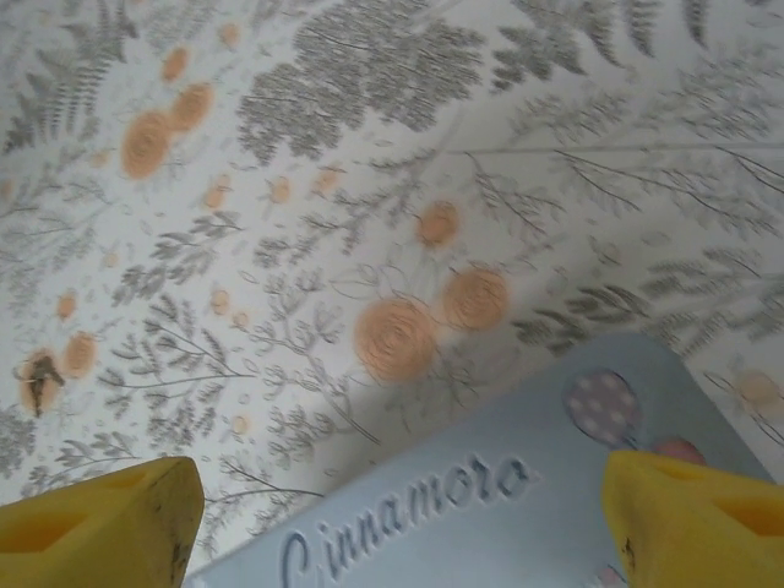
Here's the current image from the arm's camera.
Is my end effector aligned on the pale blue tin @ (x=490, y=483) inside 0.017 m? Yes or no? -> no
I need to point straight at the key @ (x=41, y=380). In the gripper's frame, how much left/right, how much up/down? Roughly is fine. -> The sideways and vertical offset from the gripper's axis to the key @ (x=41, y=380) is 24 cm to the left and 12 cm down.
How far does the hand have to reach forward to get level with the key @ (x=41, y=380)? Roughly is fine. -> The key @ (x=41, y=380): 20 cm.
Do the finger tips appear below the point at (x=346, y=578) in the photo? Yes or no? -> No.
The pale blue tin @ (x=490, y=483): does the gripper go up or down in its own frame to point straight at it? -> To aim directly at the pale blue tin @ (x=490, y=483), the end effector must shift, in its own frame, down.
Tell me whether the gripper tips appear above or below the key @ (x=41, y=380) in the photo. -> The gripper tips appear below the key @ (x=41, y=380) in the photo.
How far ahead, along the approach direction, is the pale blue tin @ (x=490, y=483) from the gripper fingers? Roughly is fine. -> About 2 cm along the axis.
